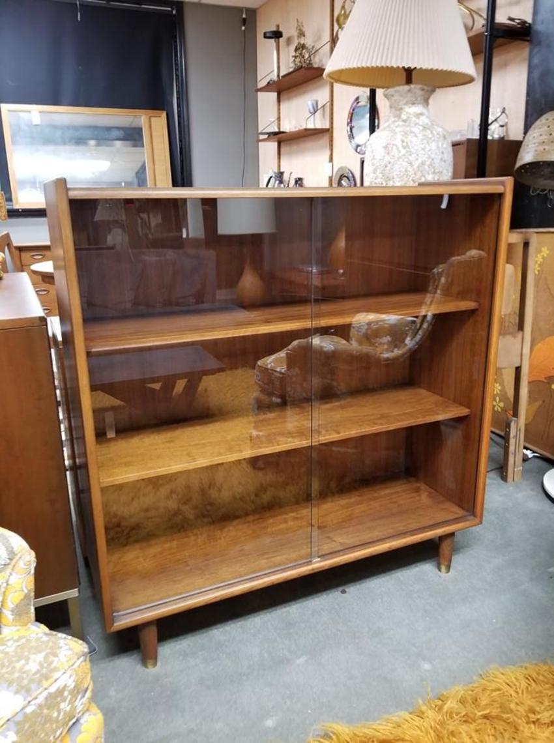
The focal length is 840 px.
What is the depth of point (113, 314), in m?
2.14
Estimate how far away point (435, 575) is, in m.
2.54
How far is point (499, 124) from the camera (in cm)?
330.4
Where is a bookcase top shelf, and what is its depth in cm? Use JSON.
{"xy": [297, 191], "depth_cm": 207.5}
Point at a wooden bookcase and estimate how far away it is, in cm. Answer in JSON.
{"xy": [272, 378], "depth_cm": 243.4}
